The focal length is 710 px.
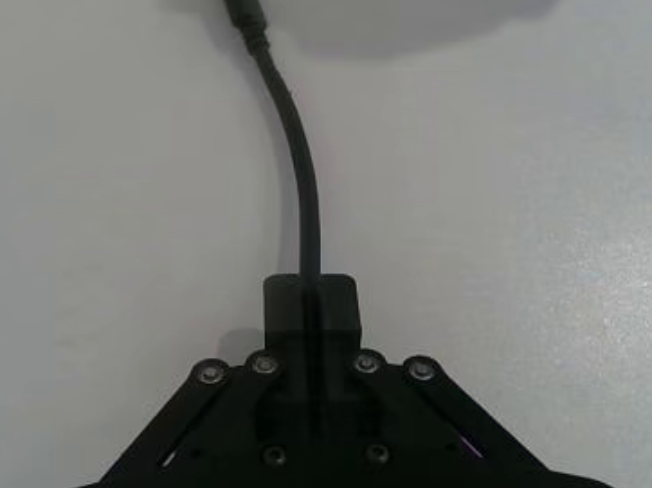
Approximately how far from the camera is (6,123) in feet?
0.696

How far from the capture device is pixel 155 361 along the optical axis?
18.3 centimetres

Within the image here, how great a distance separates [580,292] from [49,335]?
0.456ft

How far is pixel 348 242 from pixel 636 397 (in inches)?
3.09

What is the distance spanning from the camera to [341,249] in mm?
189

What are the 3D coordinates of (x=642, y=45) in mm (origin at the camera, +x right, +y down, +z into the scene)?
(90, -57, 207)

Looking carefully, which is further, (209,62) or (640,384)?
(209,62)

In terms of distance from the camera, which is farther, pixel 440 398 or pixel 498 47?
pixel 498 47

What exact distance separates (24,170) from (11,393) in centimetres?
6.6

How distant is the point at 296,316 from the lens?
16.3 centimetres

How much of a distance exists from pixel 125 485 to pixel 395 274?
0.313ft

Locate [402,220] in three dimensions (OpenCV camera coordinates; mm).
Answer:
(20, -6, 191)

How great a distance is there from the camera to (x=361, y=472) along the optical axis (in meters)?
0.114

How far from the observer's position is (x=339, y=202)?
19.4 centimetres

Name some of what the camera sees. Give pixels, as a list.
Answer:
- cable [298,162]

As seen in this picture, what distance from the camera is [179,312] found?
0.613 feet

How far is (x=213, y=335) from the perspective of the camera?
0.602 ft
